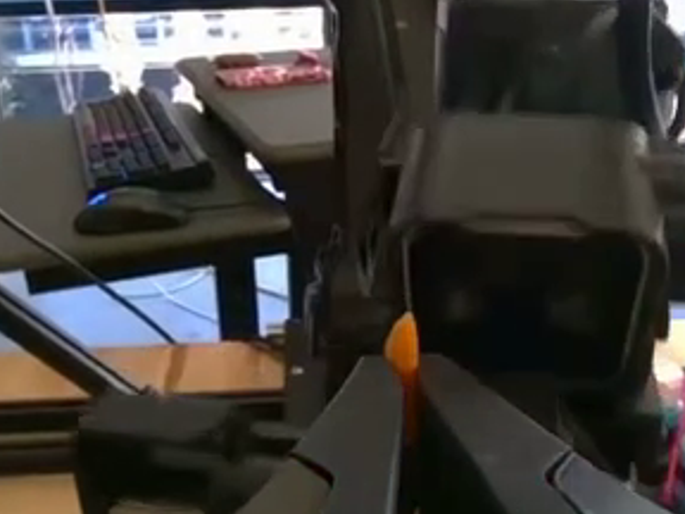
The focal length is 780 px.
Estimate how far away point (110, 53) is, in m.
3.366
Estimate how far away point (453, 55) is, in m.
0.199
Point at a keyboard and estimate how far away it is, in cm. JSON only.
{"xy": [139, 146], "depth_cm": 103.2}
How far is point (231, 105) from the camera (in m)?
1.037
